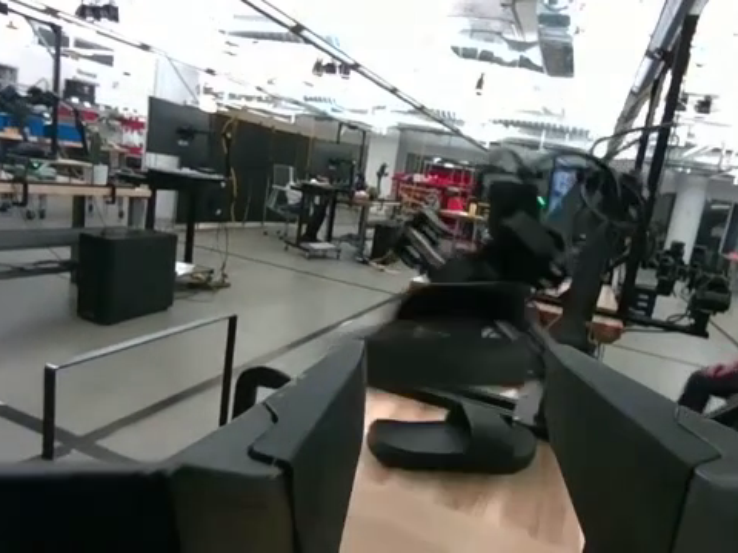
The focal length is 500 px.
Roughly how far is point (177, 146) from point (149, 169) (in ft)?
1.611

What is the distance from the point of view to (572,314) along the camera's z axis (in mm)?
486

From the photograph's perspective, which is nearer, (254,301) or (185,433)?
(185,433)

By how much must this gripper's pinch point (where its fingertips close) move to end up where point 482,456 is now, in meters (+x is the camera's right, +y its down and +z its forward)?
(0.128, 0.217, 0.531)

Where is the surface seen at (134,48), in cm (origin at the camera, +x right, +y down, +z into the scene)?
(-230.2, -225.8, 515.4)

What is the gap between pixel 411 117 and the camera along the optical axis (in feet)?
18.130

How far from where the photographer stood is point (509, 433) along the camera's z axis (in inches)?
26.58

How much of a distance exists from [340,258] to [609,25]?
153.08 inches

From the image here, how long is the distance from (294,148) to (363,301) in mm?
2132

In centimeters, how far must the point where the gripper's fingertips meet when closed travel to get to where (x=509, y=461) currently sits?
60.8

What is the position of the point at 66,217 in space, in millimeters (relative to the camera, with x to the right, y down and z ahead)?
(-2185, -429, 3831)

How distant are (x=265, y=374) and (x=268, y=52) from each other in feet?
17.926

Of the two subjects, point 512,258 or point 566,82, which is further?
point 566,82

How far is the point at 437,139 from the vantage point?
5.540m

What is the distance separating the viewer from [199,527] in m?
0.042

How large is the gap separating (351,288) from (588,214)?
476.9cm

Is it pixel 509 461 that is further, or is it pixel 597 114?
pixel 597 114

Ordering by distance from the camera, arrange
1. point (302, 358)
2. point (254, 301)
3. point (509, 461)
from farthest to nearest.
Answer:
point (254, 301) > point (302, 358) > point (509, 461)

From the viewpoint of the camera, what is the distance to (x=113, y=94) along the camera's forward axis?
521.8 cm

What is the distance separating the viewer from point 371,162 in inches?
226.54

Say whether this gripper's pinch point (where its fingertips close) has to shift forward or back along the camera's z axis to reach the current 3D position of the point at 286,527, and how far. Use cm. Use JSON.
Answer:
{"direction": "back", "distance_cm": 4.7}

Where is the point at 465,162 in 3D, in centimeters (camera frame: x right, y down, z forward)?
(108.4, -128.0, 551.3)

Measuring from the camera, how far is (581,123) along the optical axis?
512.2cm

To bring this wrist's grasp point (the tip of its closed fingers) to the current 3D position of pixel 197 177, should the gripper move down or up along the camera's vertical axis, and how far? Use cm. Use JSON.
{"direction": "up", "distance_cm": 85.3}

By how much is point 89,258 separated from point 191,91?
2.746m

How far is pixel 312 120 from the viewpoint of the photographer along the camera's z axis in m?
5.737

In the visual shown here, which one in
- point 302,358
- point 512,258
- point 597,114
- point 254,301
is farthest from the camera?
point 597,114
